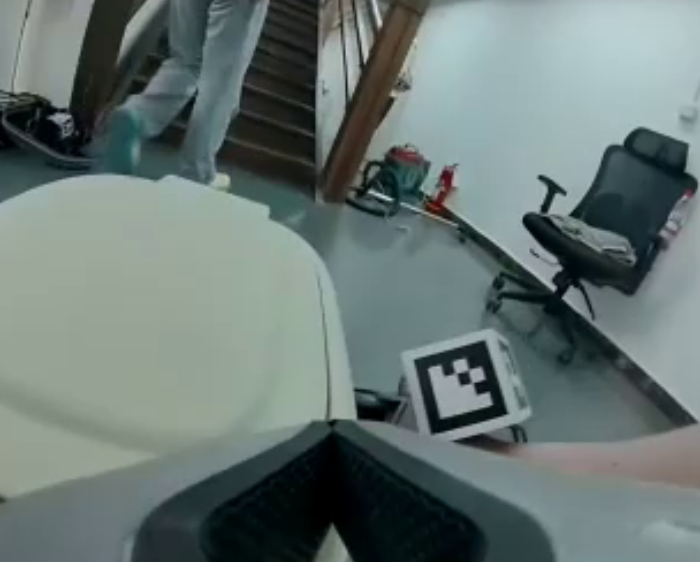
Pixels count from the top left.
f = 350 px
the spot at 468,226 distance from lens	2.6 m
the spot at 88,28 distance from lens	1.1 m
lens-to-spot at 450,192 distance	2.9 m
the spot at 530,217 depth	1.4 m
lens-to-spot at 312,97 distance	2.3 m
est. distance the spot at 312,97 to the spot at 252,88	0.5 m
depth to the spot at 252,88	2.0 m
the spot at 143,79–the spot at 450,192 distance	2.4 m
